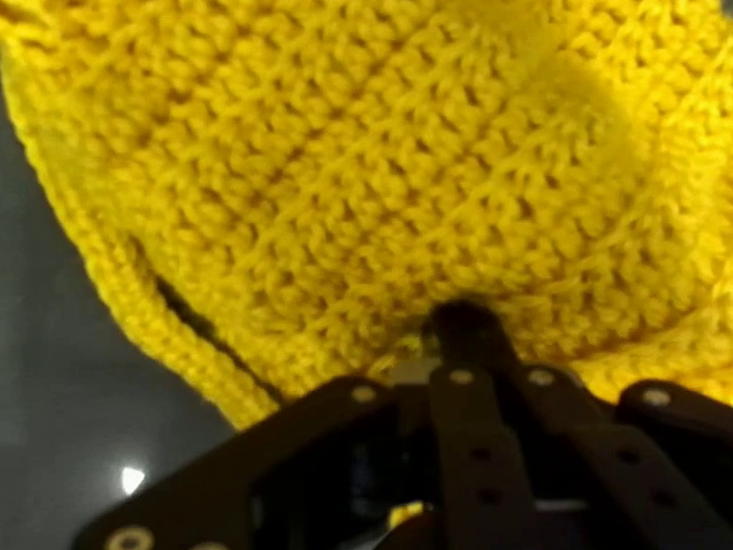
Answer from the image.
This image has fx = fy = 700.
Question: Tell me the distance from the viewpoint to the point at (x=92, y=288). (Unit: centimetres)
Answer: 17.3 cm

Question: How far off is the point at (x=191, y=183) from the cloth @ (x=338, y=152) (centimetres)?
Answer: 3.4 cm

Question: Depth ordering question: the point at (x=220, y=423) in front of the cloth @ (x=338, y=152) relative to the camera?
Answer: No

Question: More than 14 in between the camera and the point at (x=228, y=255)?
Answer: No

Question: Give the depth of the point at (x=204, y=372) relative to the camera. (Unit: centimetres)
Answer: 16.5 cm

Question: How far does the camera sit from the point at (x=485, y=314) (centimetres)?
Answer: 15.8 cm

